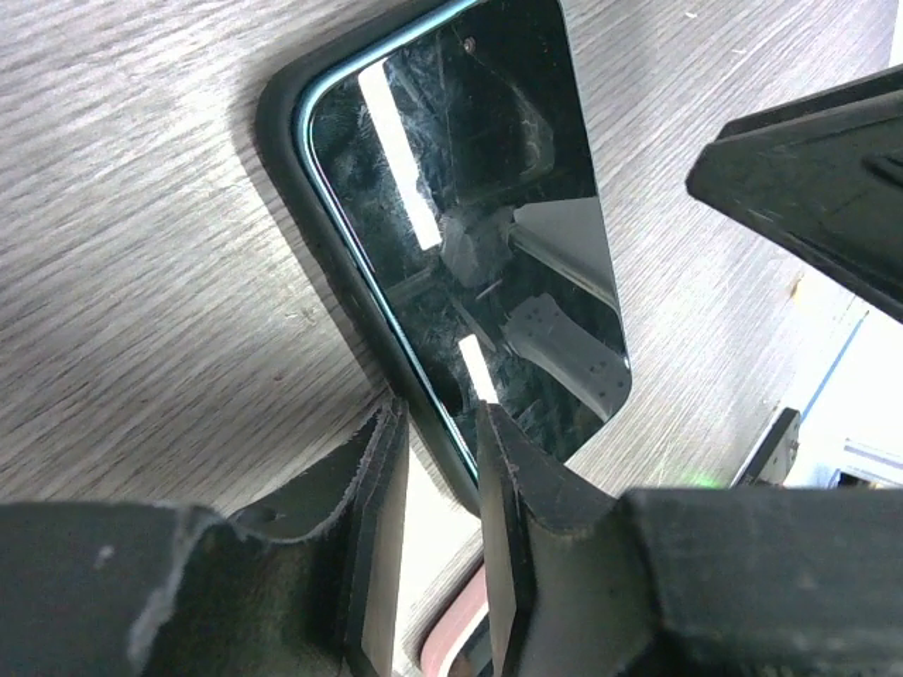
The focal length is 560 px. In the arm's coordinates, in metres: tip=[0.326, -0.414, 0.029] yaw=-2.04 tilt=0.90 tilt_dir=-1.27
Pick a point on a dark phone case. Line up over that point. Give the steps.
Dark phone case: pixel (282, 120)
Spot straight below the gripper: (440, 409)
Offset right in the image ~ -0.039 m
Offset up in the image ~ 0.070 m
Image right, in the arm's axes = (cos(yaw), sin(yaw)) = (cos(-2.04), sin(-2.04)) = (-0.452, -0.892)
Image up, in the arm's axes = (-sin(yaw), cos(yaw)) = (0.892, -0.452)
Move = offset right * image right + offset up * image up = -0.039 * (-0.452, -0.892) + 0.070 * (0.892, -0.452) = (0.080, 0.003) m
Target = tip + move = (0.326, -0.414) + (0.080, 0.003) = (0.406, -0.411) m
Distance to move = sqrt(0.080**2 + 0.003**2) = 0.080 m
Lined up already (within 0.02 m)? 0.080 >= 0.02, so no
